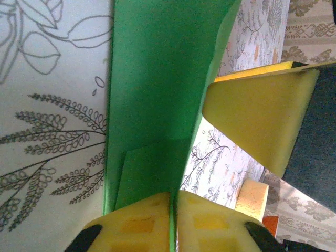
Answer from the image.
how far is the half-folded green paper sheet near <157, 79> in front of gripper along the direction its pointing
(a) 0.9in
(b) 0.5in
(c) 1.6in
a
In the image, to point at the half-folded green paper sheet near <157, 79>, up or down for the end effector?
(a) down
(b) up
b
